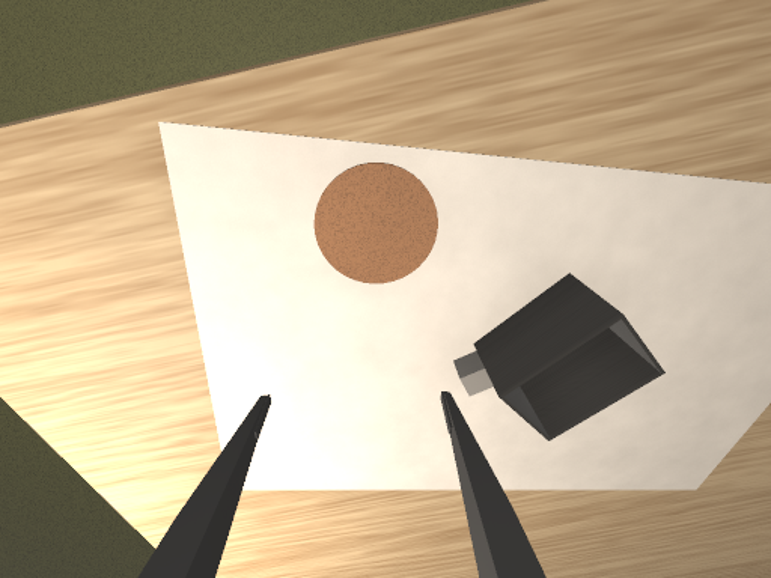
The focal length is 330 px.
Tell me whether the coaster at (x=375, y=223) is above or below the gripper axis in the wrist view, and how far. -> 2.0 inches up.
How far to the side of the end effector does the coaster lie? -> 0.4 inches to the right.
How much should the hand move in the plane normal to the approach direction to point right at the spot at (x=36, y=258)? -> 9.0 inches to the left and 1.1 inches up.
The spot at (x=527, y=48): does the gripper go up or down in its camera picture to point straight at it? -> Up.
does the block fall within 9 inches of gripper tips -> Yep.
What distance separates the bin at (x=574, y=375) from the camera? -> About 11.0 inches.
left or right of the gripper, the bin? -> Right.
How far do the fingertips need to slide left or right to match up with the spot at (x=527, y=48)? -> 4.0 inches to the right.
